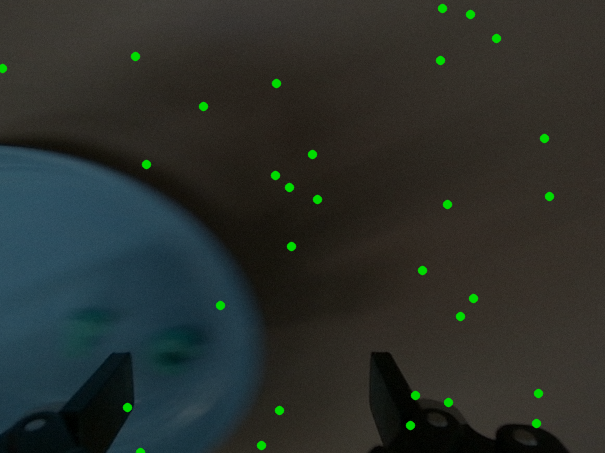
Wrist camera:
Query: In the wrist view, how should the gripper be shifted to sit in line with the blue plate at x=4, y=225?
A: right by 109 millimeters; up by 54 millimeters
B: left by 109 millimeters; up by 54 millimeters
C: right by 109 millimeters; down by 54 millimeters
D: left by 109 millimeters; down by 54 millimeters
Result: B
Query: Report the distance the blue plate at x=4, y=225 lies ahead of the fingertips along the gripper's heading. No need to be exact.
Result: 15 millimeters.
